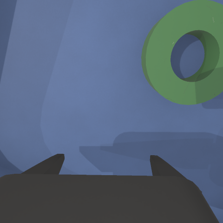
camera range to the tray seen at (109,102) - 0.134 metres.
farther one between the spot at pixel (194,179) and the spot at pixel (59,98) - The spot at pixel (194,179).
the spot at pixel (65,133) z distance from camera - 0.144 metres.
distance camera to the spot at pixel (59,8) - 0.115 metres.
